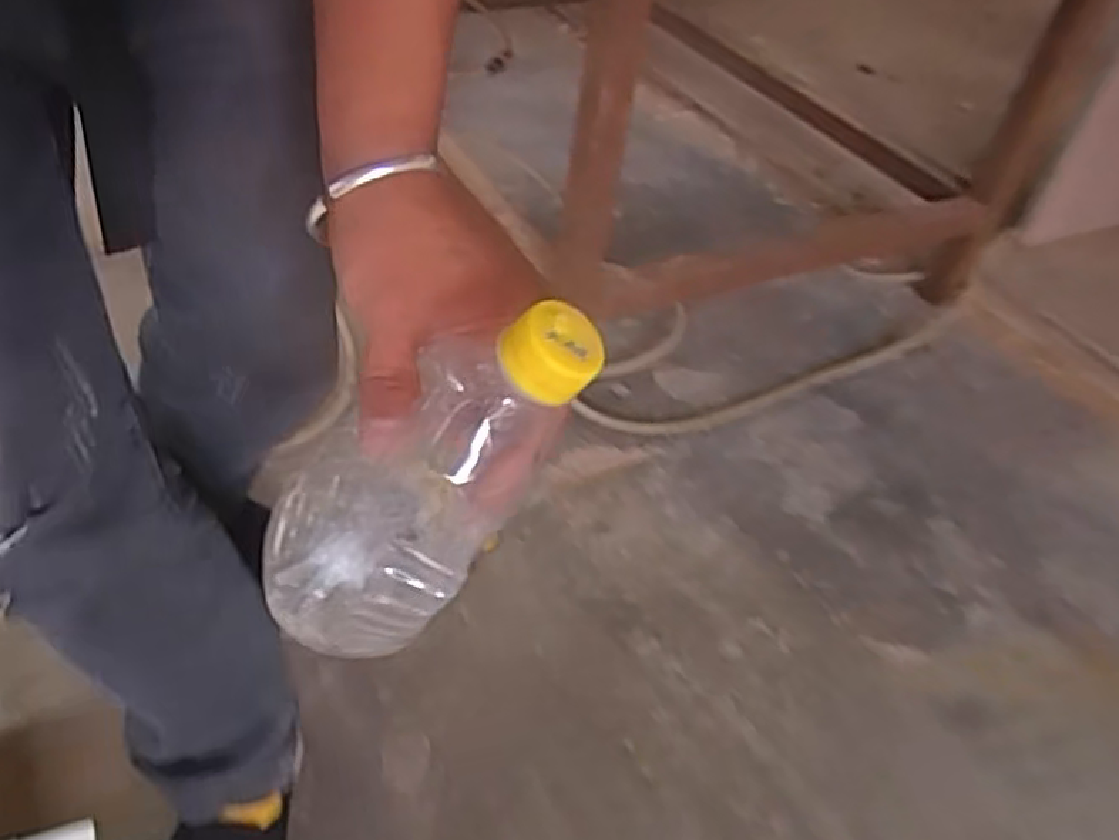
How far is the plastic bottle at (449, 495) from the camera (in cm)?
34.3
